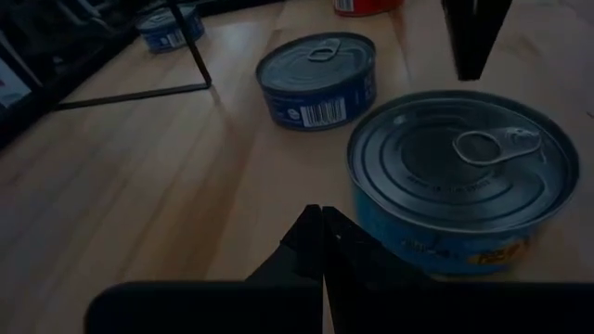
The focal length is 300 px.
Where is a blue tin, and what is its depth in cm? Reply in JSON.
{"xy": [317, 79], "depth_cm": 19.2}
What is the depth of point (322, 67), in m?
0.200
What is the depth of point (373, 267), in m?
0.063
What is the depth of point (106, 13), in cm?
45.7
